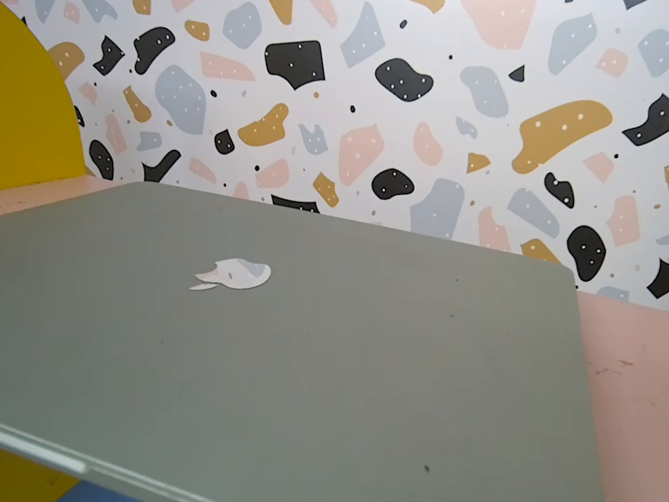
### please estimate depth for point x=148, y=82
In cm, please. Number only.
50.4

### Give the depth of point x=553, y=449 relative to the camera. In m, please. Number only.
0.124

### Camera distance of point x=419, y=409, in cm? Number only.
13.9

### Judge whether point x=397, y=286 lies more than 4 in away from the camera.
Yep

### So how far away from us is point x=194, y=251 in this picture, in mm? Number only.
247

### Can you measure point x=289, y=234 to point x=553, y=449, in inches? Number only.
7.4

